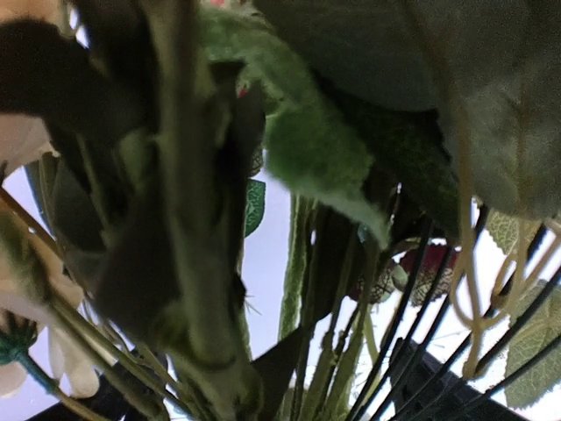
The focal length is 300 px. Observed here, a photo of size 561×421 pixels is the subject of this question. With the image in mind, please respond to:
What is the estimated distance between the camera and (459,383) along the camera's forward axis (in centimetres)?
5.8

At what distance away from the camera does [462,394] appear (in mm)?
55

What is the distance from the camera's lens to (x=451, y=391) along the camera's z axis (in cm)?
5.7

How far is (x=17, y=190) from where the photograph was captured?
0.272 metres

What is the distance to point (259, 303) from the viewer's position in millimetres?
421

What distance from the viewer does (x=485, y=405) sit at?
0.049m
